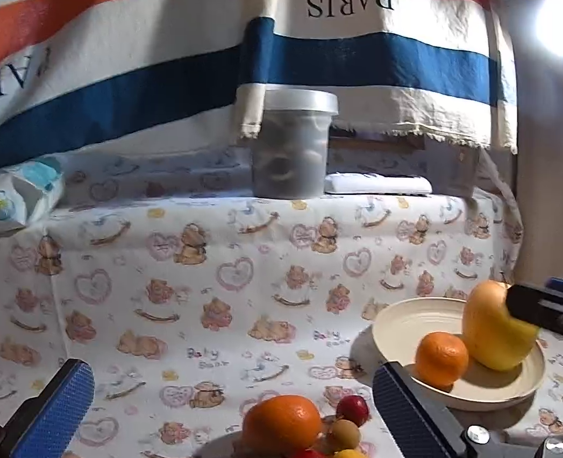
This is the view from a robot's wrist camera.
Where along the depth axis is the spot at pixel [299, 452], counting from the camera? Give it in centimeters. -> 16.8 cm
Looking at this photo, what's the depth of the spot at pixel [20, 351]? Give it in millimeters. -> 231 mm
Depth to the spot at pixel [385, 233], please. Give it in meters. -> 0.360 m
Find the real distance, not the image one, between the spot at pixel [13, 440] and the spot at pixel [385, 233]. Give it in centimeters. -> 36.4 cm
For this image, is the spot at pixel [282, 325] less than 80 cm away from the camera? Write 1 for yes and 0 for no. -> 1
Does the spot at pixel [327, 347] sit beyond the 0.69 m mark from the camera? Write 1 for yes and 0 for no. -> 0
